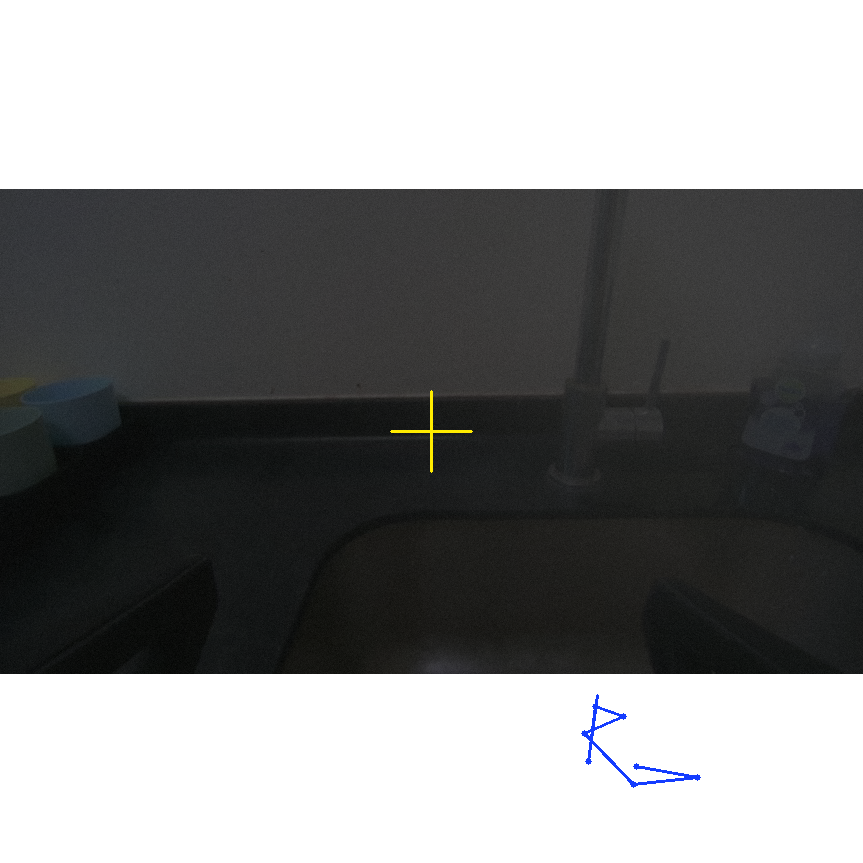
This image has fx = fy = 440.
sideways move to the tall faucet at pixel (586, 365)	131 millimeters to the right
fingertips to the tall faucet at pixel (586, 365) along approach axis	302 millimeters
